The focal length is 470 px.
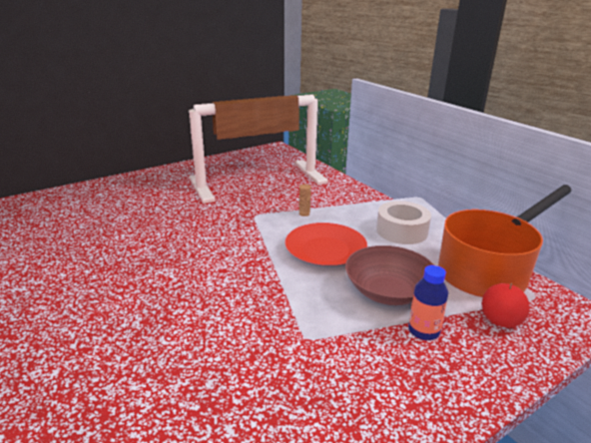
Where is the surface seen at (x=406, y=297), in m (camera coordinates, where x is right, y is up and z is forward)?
(0.180, -0.123, 0.758)

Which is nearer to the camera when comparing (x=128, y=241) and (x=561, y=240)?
(x=128, y=241)

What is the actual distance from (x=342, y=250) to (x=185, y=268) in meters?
0.32

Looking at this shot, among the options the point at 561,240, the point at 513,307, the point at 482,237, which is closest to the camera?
the point at 513,307

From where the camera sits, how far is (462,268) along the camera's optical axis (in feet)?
2.74

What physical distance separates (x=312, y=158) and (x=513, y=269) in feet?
2.12

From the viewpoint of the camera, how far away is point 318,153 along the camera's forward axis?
87.07 inches

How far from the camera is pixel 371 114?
64.25 inches

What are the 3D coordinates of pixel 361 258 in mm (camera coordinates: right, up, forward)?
(125, -70, 883)

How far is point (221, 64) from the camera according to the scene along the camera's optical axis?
4.419ft

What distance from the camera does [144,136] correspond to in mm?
1305

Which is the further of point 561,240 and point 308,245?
point 561,240

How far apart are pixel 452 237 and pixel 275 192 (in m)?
0.52

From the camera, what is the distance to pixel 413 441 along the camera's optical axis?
1.907ft

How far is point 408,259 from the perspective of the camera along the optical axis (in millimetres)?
884

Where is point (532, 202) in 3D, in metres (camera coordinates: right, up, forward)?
(0.617, 0.051, 1.219)

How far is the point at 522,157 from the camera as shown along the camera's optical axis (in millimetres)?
1209

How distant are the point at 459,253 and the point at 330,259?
24.3cm

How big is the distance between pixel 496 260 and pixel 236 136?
678 millimetres

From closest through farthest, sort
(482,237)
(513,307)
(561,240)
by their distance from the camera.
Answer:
(513,307) → (482,237) → (561,240)

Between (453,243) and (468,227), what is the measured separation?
0.13 meters

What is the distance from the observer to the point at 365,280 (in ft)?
2.85
